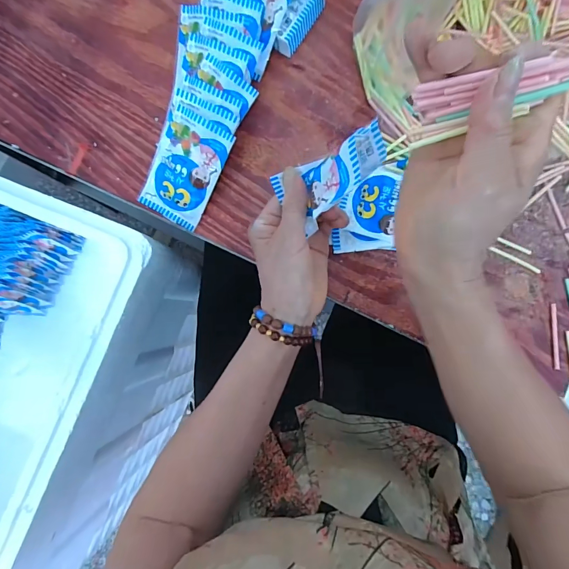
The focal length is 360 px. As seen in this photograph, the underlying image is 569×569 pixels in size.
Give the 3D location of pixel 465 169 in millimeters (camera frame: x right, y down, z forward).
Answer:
(97, -62, 195)

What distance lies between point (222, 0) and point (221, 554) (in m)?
0.466

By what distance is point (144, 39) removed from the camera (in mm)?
393

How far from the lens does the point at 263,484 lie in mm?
357

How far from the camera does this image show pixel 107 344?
14.02 inches

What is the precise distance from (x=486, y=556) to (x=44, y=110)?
67.8 cm

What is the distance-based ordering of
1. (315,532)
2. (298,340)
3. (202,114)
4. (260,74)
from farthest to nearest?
(260,74) > (202,114) > (298,340) > (315,532)

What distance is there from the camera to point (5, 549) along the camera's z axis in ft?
1.122

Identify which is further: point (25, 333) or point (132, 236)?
point (25, 333)

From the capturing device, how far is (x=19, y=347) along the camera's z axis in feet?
1.923

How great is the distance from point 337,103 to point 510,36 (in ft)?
0.578

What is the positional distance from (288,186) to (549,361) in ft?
1.008

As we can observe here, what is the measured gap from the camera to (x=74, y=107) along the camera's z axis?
39.3cm

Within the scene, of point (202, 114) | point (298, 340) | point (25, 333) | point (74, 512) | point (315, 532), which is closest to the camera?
point (315, 532)

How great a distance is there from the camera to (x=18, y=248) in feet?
1.587

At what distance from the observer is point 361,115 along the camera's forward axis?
0.380 m

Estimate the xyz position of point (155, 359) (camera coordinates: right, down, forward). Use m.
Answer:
(-0.181, 0.105, 0.507)

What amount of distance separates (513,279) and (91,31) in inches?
20.54

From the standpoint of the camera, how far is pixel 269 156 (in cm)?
38.2

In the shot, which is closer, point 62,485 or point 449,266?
point 449,266

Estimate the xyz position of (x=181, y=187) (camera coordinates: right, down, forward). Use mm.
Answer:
(-105, -98, 366)

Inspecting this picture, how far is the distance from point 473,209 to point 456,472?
0.313m

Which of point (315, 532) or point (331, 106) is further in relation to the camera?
point (331, 106)
